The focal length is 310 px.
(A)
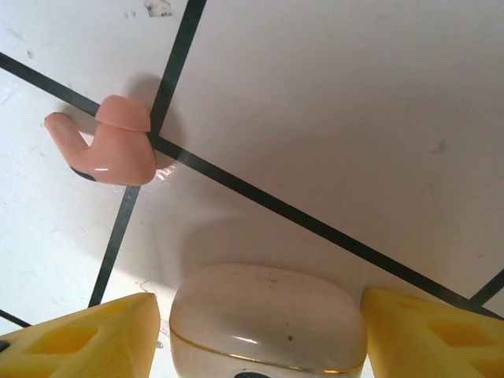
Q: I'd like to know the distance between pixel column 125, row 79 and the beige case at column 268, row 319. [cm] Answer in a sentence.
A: That's roughly 6.9 centimetres.
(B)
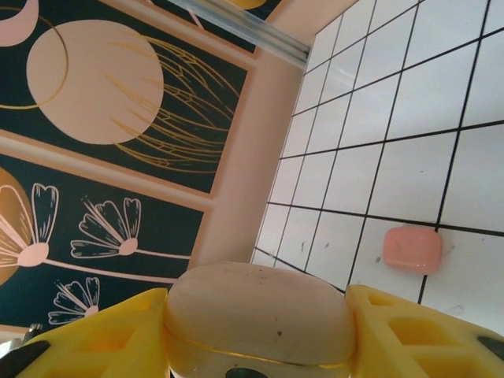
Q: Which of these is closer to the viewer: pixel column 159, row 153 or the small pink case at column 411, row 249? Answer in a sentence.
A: The small pink case at column 411, row 249 is closer.
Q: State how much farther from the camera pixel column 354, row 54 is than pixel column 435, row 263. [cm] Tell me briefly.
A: Approximately 25.1 centimetres.
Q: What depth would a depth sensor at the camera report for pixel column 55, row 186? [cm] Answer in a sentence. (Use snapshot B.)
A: The depth is 60.5 centimetres.
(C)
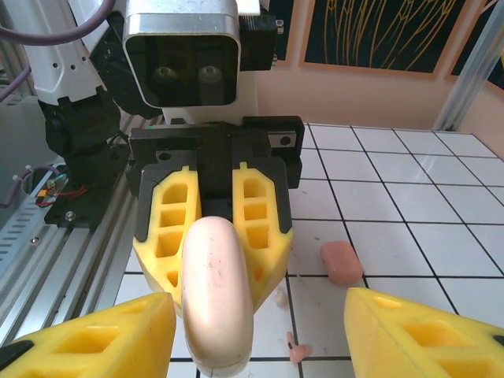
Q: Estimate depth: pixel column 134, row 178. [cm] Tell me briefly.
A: Roughly 17.4 centimetres from the viewpoint.
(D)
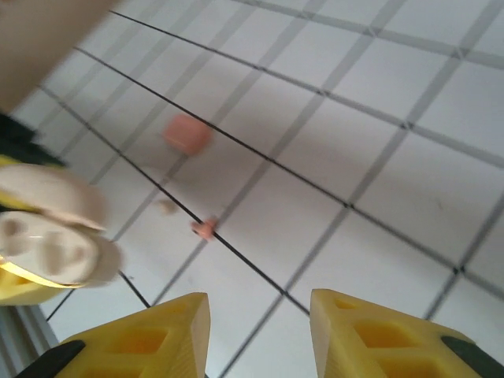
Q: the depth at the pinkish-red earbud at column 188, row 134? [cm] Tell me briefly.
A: Maybe 37.3 centimetres.
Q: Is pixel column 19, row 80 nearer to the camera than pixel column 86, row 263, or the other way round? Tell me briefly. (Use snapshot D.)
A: Pixel column 86, row 263, by the look of it.
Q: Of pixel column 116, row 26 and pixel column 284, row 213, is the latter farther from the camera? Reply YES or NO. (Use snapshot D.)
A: NO
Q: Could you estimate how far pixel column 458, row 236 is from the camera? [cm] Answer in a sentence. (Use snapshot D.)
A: It's about 25.0 centimetres away.
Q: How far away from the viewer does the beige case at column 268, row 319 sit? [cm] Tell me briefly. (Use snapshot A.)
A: Somewhere near 7.4 centimetres.
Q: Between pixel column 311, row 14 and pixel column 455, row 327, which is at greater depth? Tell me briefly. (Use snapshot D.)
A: pixel column 311, row 14
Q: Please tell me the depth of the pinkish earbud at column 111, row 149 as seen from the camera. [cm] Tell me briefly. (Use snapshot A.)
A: Looks like 7.3 centimetres.
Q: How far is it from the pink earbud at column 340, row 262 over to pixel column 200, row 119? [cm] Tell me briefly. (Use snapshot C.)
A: roughly 28.7 centimetres
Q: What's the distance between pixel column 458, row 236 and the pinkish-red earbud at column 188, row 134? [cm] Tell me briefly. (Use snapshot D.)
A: 29.4 centimetres
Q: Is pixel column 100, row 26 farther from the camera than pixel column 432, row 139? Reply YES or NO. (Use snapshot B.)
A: YES
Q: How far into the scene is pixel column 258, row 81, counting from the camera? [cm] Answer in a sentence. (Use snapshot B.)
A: Its depth is about 75.0 centimetres.
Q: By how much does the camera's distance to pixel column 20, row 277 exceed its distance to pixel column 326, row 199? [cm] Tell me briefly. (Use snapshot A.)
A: Close to 3.3 centimetres.
